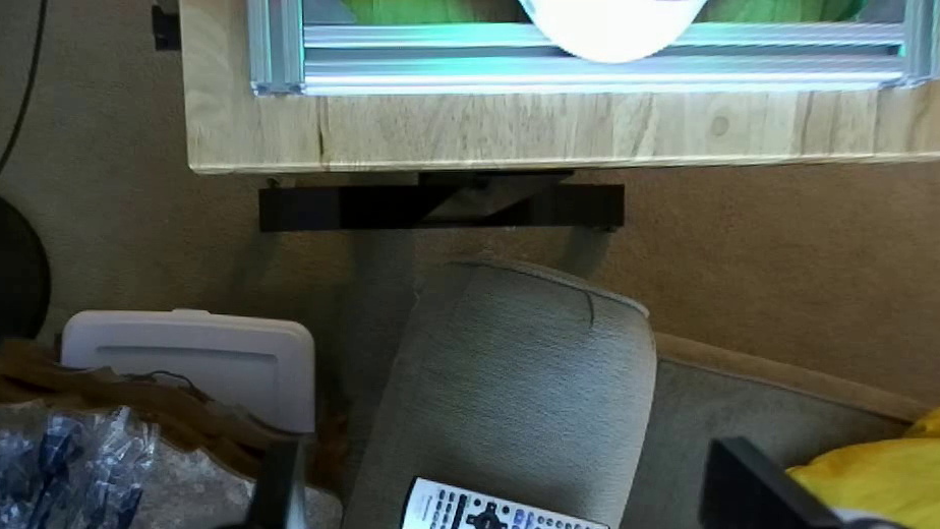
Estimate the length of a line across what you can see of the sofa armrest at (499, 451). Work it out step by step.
Real size ≈ 25.9 cm
Endpoints: (377, 412), (626, 492)
Size in pixels = √((626 − 377)² + (492 − 412)²) = 262 px
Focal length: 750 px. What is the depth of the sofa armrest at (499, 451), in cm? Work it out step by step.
Distance = focal length × real size / size in pixels = 750 × 25.9 / 262 = 74.1 cm
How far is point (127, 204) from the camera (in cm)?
140.5
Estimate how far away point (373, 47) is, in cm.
53.3
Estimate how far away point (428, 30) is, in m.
0.531
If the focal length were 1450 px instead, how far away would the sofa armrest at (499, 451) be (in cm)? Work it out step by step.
Distance = focal length × real size / size in pixels = 1450 × 25.9 / 262 = 143.3 cm
